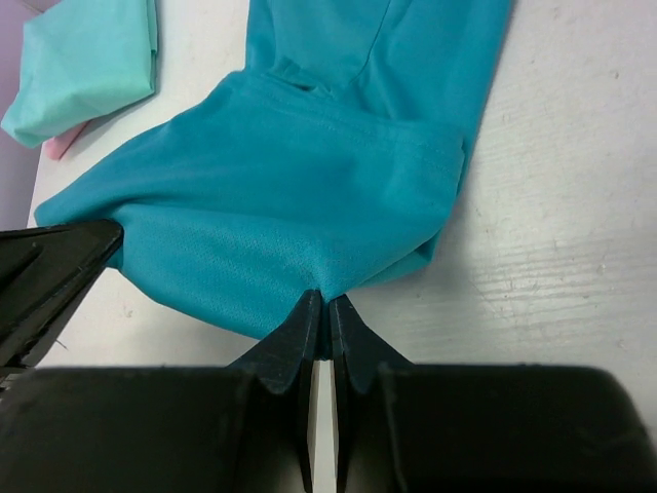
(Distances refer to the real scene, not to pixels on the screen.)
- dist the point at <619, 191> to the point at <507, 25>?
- roughly 4.7 inches
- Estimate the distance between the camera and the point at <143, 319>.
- roughly 14.9 inches
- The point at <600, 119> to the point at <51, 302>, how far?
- roughly 11.1 inches
